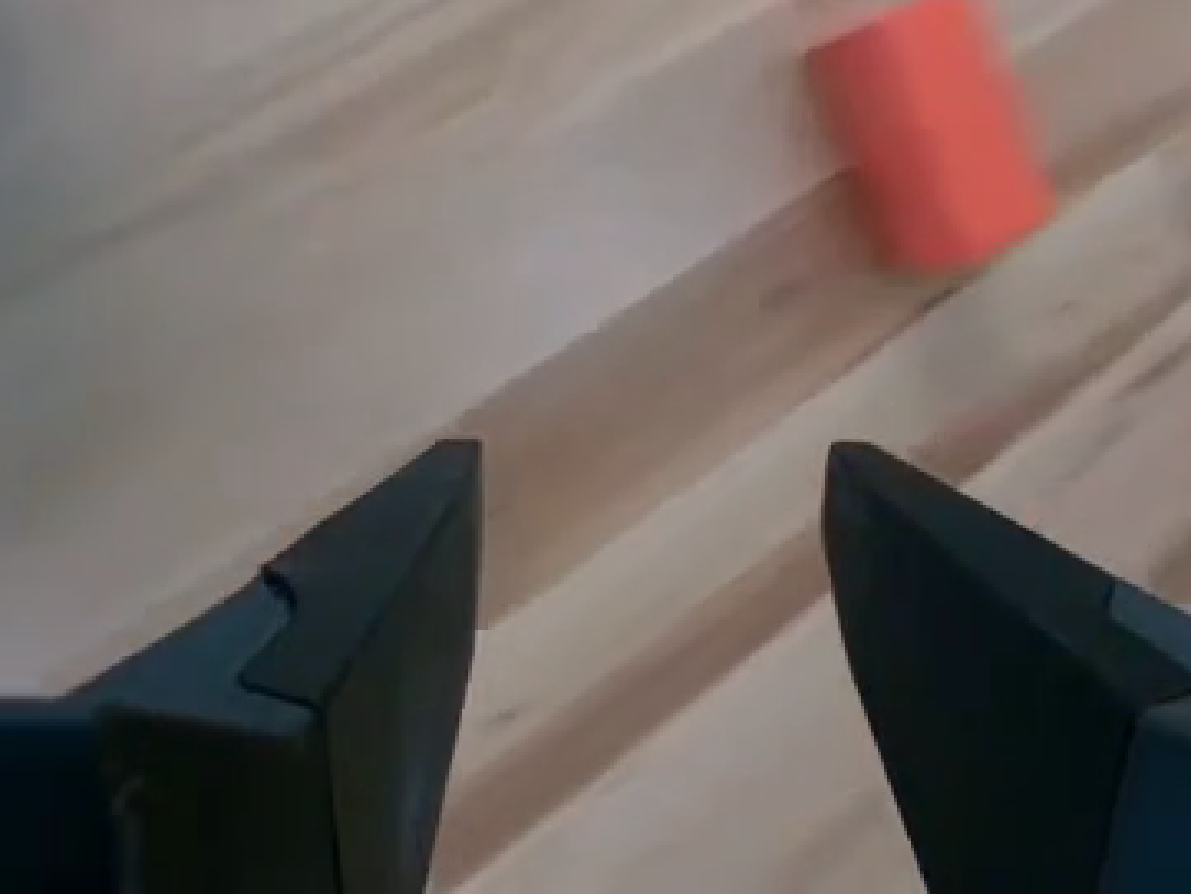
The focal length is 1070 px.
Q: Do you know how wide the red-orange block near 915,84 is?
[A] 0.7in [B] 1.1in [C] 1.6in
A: [C] 1.6in
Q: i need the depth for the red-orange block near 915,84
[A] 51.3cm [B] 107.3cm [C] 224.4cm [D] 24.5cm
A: [D] 24.5cm
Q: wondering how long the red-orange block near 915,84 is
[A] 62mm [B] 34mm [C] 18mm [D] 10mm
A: [A] 62mm
